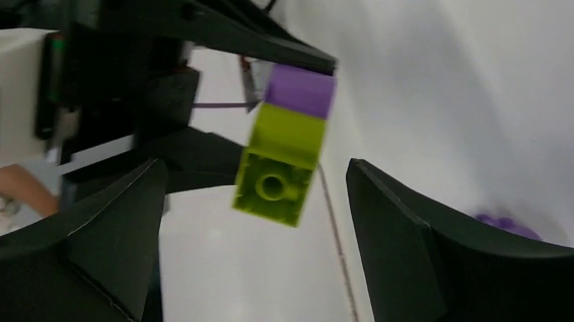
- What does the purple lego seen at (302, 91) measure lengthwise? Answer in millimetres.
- 30 millimetres
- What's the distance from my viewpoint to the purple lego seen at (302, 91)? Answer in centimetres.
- 18.4 centimetres
